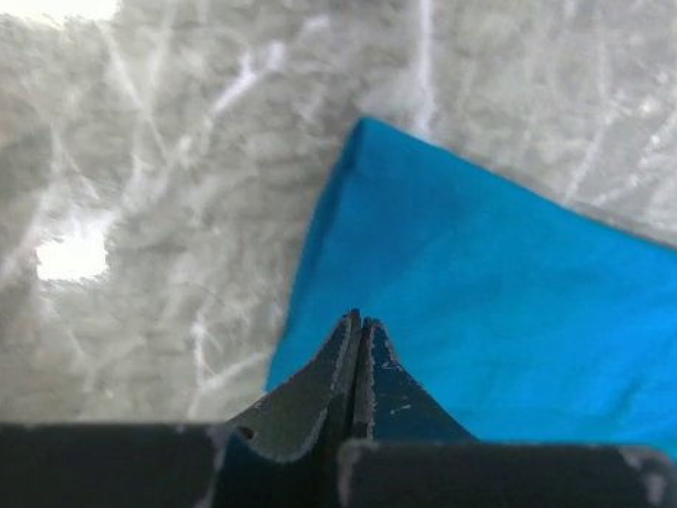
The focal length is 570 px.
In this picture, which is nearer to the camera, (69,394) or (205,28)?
(205,28)

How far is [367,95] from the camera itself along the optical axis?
6.88 inches

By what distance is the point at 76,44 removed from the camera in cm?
15.2

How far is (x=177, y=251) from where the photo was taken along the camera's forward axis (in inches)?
7.05

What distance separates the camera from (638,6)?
185 mm

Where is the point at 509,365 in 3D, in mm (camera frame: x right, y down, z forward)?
(70, 45, 227)

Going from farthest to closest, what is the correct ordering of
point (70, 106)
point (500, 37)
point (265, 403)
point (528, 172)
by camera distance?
1. point (528, 172)
2. point (500, 37)
3. point (70, 106)
4. point (265, 403)

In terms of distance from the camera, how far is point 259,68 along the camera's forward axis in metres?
0.165

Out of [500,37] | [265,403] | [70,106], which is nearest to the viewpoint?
[265,403]

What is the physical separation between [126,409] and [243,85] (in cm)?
11.2

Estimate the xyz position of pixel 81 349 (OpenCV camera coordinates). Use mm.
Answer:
(-80, 30, 184)

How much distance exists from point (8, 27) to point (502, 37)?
0.449 feet

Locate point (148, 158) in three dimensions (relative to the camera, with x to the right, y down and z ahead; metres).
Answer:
(-0.053, -0.027, 0.167)

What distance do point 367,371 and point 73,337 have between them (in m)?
0.117

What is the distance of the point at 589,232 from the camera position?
8.26 inches

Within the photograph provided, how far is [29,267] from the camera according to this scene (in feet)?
0.560

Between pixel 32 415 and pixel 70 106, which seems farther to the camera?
pixel 32 415

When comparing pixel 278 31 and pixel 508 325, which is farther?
pixel 508 325

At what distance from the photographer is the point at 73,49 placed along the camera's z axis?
15.2 cm

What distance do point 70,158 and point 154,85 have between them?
1.20 inches

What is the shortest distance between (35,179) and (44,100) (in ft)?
0.071

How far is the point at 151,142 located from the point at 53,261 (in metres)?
0.045

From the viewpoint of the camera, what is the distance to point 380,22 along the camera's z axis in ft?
0.550
